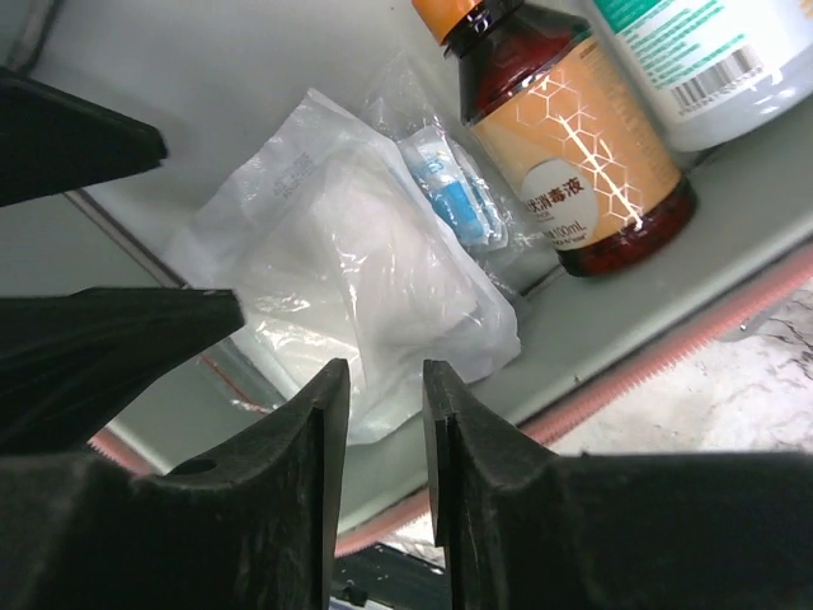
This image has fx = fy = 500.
To grasp the white pouch seen at (343, 266), the jaws have to slide left.
For the fingertips to be even with the white pouch seen at (343, 266), the arm must advance 3 centimeters.
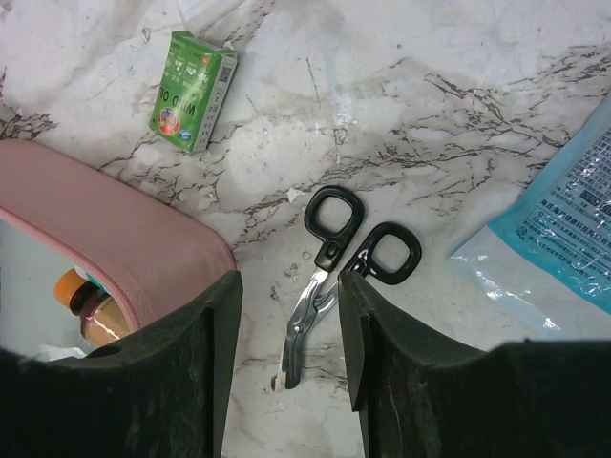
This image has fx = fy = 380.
To grasp the scissors, the jaws have to slide right.
For the fingertips to be even with the scissors, the arm must advance 3 centimeters.
